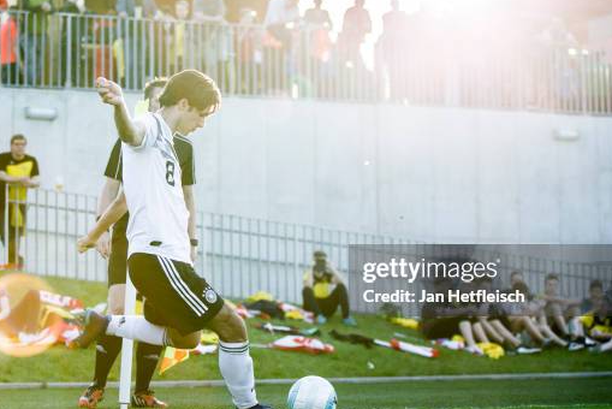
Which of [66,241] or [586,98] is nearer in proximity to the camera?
[66,241]

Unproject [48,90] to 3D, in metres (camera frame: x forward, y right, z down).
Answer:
(20.25, -4.38, -1.93)

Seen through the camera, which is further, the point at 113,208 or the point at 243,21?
the point at 243,21

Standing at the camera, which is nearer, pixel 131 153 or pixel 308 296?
pixel 131 153

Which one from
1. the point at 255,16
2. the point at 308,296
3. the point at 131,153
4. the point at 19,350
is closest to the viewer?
the point at 131,153

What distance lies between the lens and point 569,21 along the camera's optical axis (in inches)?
1070

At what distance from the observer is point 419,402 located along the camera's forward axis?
1116cm

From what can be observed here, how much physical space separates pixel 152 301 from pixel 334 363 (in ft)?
29.1

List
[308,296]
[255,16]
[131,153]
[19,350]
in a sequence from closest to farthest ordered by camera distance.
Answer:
[131,153], [19,350], [308,296], [255,16]

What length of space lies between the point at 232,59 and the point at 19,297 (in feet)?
22.1

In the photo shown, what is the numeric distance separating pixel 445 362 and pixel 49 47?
8.73 m

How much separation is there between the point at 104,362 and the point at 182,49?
40.1 feet

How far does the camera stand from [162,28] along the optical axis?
20.9 m

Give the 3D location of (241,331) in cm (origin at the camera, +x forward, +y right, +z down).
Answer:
(724, -39, 77)

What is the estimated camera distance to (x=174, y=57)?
20868mm

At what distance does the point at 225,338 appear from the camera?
7242mm

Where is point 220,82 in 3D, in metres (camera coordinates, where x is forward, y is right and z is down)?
(21.28, -1.52, -2.18)

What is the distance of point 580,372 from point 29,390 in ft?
26.6

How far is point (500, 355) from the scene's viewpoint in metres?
17.6

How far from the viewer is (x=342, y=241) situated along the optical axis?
71.1ft

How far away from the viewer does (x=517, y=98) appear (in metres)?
23.6

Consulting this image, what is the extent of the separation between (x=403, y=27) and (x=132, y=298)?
14.6 meters

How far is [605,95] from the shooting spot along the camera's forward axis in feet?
80.4
